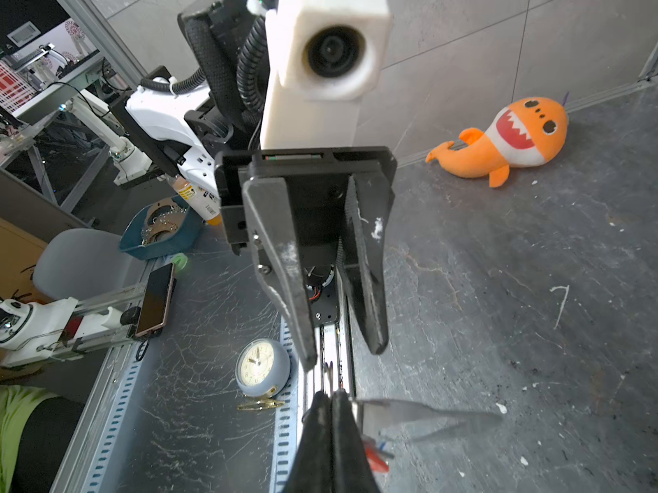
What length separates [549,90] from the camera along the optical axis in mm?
619

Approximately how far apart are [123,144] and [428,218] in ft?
3.859

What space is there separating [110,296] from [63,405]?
9.73 inches

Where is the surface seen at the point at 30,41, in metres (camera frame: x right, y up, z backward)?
(-0.599, 0.388, -0.565)

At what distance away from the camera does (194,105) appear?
0.295 metres

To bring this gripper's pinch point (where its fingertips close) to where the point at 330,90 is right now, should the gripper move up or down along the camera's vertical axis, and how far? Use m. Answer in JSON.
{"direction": "up", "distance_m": 0.104}

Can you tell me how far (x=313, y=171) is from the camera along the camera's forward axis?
138 mm

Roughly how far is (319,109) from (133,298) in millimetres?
772

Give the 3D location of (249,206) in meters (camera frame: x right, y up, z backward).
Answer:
(-0.037, 0.017, -0.128)

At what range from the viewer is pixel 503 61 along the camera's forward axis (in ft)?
1.880

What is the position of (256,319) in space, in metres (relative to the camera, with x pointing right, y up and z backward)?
(-0.144, -0.137, -0.555)

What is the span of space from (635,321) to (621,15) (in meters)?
0.555

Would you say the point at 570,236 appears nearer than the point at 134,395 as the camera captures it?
Yes

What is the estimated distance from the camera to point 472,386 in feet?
1.227

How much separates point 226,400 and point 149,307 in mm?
310

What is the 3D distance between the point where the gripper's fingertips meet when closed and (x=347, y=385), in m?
0.371

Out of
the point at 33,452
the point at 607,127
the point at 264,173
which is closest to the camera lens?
the point at 264,173

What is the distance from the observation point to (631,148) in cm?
47.9

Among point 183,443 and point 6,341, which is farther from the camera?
point 6,341

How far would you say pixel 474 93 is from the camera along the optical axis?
0.619 meters

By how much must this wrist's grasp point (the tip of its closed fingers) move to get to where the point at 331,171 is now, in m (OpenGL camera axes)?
(0.001, 0.086, -0.046)

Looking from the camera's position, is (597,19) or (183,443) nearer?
(183,443)

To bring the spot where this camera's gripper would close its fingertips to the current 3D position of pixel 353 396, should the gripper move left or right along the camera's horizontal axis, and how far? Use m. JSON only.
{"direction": "right", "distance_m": 0.038}

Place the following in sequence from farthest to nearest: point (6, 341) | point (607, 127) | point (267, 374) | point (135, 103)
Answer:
point (6, 341)
point (607, 127)
point (267, 374)
point (135, 103)

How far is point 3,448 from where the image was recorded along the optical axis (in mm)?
593

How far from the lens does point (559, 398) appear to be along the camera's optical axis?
0.337m
